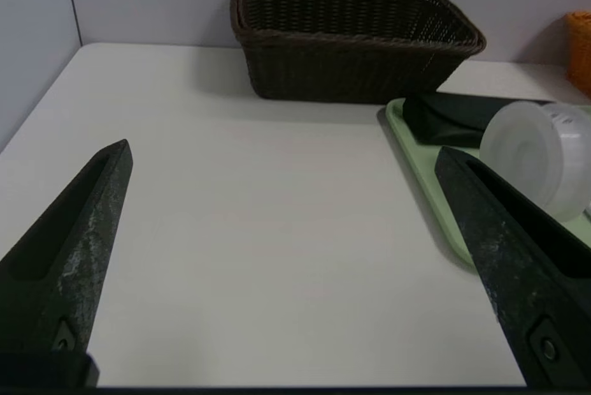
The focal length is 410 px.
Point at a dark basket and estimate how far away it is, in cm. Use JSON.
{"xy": [349, 43], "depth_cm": 43.9}
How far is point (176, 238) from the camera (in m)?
0.344
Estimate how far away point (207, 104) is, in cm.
51.4
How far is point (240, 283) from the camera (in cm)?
31.3
